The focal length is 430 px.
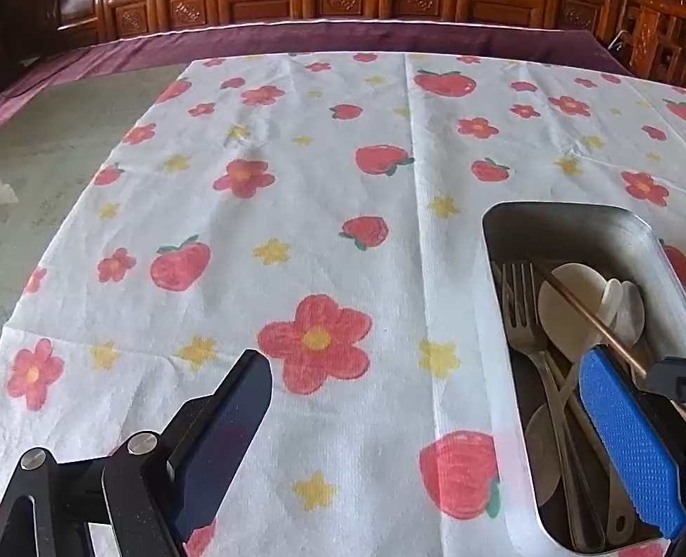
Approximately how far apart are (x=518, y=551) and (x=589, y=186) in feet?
1.044

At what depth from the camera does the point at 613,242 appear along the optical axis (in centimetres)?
25.9

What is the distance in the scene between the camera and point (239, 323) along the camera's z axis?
0.900ft

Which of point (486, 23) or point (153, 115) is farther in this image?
point (486, 23)

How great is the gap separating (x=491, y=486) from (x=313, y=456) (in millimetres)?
93

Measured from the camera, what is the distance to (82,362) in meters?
0.257

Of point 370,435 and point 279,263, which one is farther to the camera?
point 279,263

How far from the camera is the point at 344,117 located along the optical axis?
43.9cm

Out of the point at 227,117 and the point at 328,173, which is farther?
the point at 227,117

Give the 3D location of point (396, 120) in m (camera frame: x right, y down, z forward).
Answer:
(0.053, -0.165, 0.431)

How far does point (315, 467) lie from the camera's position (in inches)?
8.31

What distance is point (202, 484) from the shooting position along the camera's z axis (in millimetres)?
81

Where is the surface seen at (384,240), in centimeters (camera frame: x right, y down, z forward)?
(3.0, -2.8, 31.5)

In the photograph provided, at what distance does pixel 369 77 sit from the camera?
507 millimetres

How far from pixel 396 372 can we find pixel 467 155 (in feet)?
0.773

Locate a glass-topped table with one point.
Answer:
(39, 151)

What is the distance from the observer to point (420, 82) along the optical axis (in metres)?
0.492

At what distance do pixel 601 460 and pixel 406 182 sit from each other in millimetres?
264
